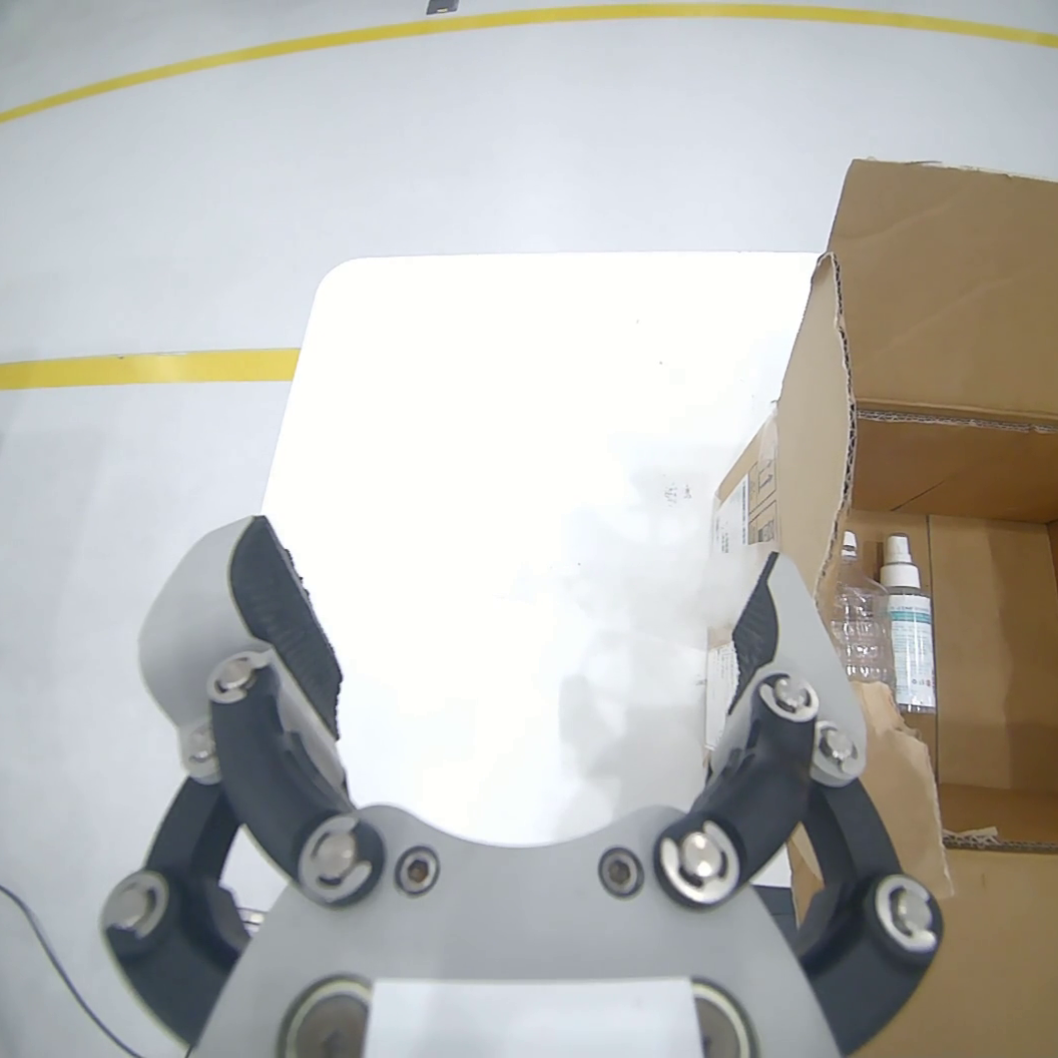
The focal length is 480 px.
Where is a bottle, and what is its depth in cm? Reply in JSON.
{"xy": [908, 600], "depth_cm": 36.3}
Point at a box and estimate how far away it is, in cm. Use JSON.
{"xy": [984, 384], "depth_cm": 26.0}
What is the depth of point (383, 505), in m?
0.47
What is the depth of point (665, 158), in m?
1.33
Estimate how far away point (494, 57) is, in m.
1.52
